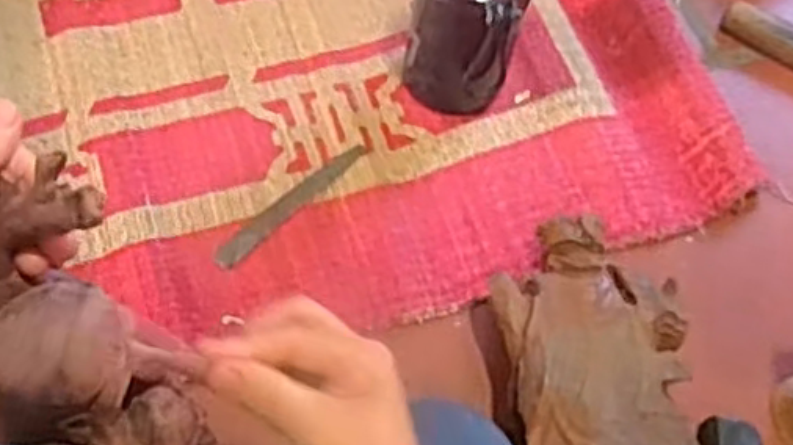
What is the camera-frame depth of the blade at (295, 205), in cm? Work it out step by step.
Opposite edges: (217, 264), (363, 144)
Real size across the line of sight ~ 16.8 cm
Apparent size = sqrt((363 - 217)**2 + (264 - 144)**2) = 189 px
Focal length ~ 940 px
Depth = focal length * real size / apparent size = 940 * 16.8 / 189 = 83.6 cm
